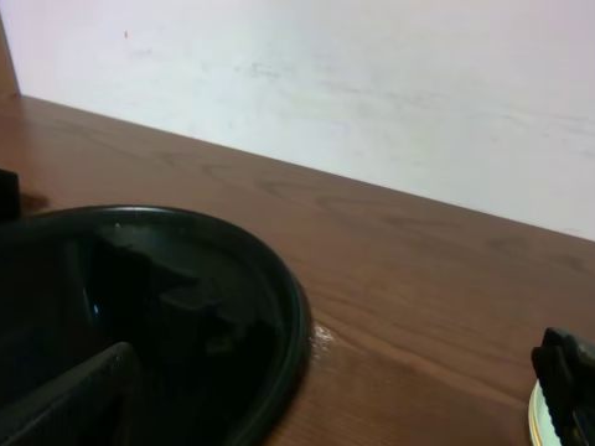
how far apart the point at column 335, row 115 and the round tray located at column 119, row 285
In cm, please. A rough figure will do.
I get 39 cm.
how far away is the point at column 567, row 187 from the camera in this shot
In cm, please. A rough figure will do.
Somewhere near 51 cm.
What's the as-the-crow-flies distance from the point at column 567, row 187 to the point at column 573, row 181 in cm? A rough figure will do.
approx 1 cm
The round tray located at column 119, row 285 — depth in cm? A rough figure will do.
Maybe 39 cm.
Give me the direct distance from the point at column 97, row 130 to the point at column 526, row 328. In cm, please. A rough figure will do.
Close to 77 cm.
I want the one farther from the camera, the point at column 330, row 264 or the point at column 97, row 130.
The point at column 97, row 130, by depth.
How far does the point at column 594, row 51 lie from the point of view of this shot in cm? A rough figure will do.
I'd say 44 cm.
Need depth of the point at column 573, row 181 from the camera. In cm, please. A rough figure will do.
The camera is 51 cm from the point at column 573, row 181.
